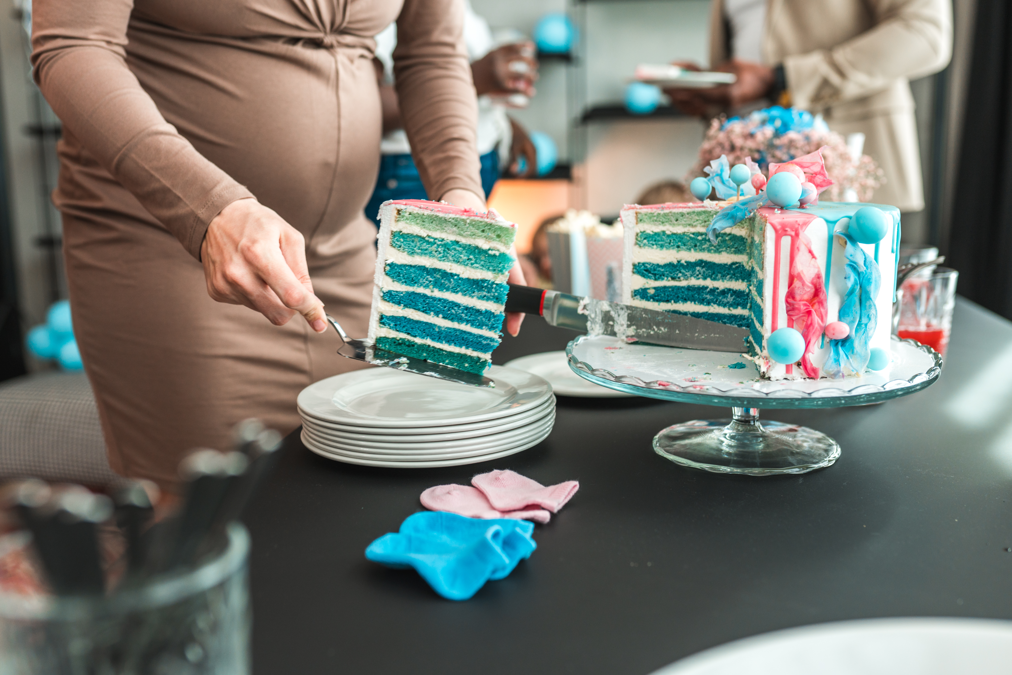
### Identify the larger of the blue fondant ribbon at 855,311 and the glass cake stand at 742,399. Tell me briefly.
the glass cake stand

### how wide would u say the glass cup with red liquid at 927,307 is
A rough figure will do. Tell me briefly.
About 83 mm across.

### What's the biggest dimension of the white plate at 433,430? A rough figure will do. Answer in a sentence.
My estimate is 196 mm.

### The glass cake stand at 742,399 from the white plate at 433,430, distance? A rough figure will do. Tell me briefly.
236 mm or so.

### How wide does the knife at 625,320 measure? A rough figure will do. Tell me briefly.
The knife at 625,320: about 28 mm.

